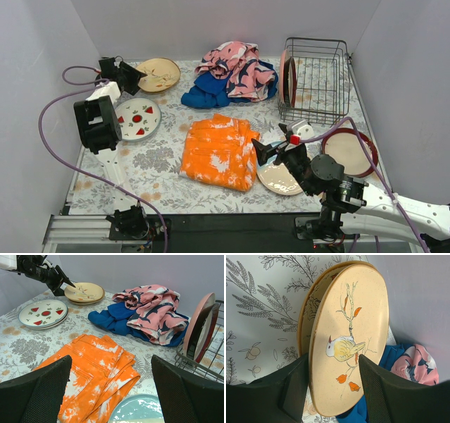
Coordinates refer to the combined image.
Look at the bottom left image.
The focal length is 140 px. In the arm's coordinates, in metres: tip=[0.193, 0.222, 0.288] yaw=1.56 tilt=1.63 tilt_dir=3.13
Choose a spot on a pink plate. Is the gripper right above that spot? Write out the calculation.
Pink plate: pixel (190, 330)
Going straight down, the gripper lands at: (112, 421)
Offset right in the image: about 0.205 m
Offset up in the image: about 0.177 m
Image right, in the arm's axes = (cos(yaw), sin(yaw)) = (cos(1.56), sin(1.56)) = (0.011, 1.000)
Image up, in the arm's axes = (-sin(yaw), cos(yaw)) = (-1.000, 0.011)
Move = offset right * image right + offset up * image up = 0.205 * (0.011, 1.000) + 0.177 * (-1.000, 0.011) = (-0.175, 0.207) m
New position = tip + move = (0.193, 0.222) + (-0.175, 0.207) = (0.018, 0.429) m
Distance to move = sqrt((-0.175)^2 + 0.207^2) = 0.271 m
Lined up (within 0.02 m)? 0.271 >= 0.02, so no
